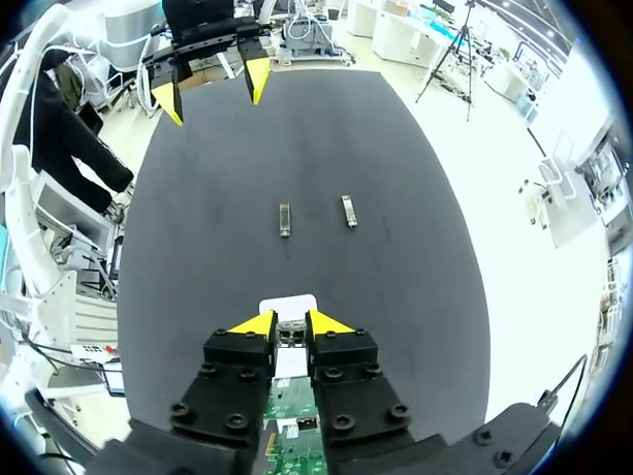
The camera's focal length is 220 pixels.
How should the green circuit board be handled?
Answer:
Hold it gently by its edges.
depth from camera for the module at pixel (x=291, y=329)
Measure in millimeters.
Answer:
131mm
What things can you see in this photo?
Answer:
I can see a dark table, two small metal modules lying on it, a green circuit board, black grippers with yellow tips, a tripod, white robot equipment and part of a person in dark clothes.
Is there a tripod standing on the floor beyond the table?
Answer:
Yes, a black tripod stands on the floor toward the upper right.
